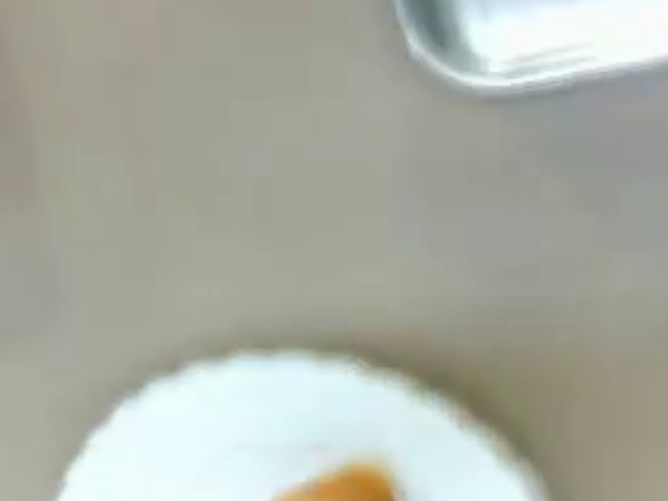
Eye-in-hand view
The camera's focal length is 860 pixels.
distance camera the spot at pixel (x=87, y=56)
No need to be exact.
Approx. 34 cm.

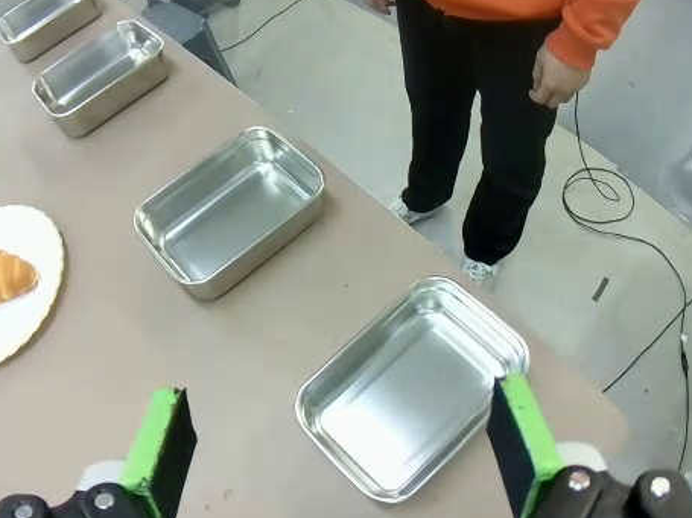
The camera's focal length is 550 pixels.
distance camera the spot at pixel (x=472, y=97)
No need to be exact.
Approx. 117 cm.

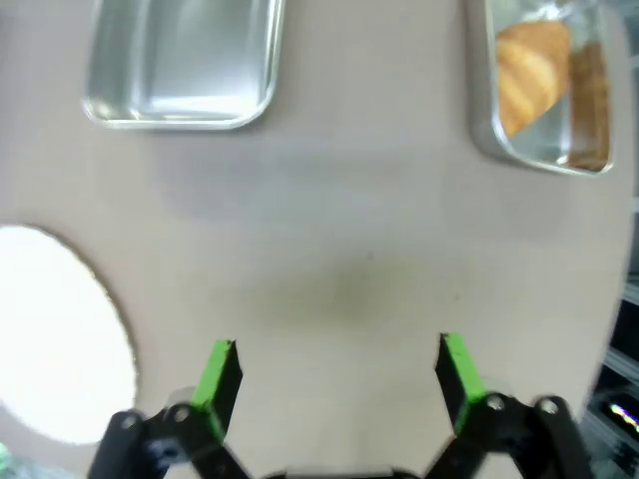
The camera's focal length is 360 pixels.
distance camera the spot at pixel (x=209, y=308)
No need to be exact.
Approx. 26 cm.

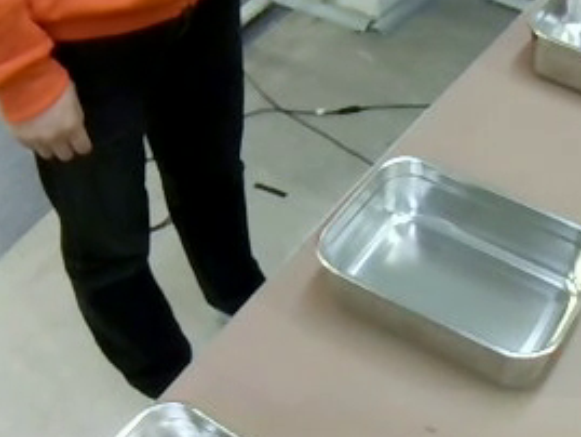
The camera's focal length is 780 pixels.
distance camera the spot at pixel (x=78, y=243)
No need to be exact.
Approx. 112 cm.

